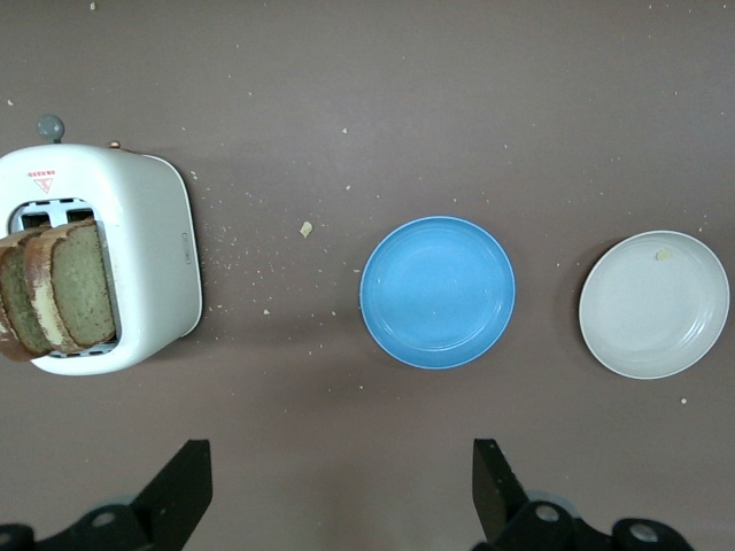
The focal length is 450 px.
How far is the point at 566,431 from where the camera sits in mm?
623

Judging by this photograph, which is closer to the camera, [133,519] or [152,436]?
[133,519]

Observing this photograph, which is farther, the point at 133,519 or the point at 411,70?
the point at 411,70

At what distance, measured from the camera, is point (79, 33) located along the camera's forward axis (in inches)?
20.88

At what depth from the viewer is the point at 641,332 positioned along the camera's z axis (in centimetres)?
58.3

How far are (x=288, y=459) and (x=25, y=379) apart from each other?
0.371 metres

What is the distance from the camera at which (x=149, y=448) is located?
615 millimetres

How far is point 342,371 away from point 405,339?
9.7cm

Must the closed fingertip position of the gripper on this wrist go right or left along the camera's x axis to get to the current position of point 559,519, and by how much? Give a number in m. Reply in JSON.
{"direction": "right", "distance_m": 0.053}

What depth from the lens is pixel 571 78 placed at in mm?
550

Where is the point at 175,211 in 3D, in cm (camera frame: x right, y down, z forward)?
(-22.5, -7.9, 50.9)

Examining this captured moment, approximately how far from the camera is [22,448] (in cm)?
61.1

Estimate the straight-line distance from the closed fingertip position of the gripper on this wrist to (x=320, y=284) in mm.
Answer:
427

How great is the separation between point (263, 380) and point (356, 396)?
5.05 inches

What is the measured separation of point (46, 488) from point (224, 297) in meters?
0.380

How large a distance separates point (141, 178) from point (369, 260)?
267 mm

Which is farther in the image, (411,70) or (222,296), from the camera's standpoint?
(222,296)

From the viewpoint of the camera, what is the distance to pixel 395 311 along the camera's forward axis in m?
0.585

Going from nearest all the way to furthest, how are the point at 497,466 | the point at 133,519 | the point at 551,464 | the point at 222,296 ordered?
the point at 133,519 → the point at 497,466 → the point at 222,296 → the point at 551,464

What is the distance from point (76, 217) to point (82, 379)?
287 millimetres

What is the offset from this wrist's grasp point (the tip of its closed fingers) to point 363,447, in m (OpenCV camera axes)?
(0.000, 0.171, 0.457)

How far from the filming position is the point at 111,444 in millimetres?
613

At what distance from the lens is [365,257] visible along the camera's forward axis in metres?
0.580

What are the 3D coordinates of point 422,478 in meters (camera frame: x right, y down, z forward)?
(0.072, 0.281, 0.630)

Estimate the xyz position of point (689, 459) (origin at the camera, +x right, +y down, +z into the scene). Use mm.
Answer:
(457, 257, 633)

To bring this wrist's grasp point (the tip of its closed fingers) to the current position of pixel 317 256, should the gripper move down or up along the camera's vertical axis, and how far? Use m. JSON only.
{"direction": "up", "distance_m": 0.093}

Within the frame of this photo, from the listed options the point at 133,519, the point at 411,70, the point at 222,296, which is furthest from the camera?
the point at 222,296
